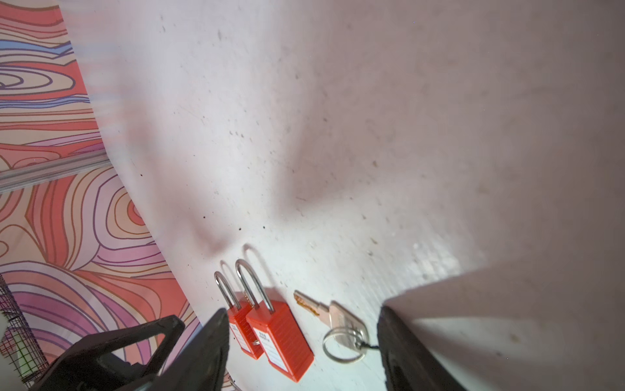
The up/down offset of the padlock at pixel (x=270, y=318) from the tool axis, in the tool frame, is 52mm down.
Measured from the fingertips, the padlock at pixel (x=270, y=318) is 67mm away.
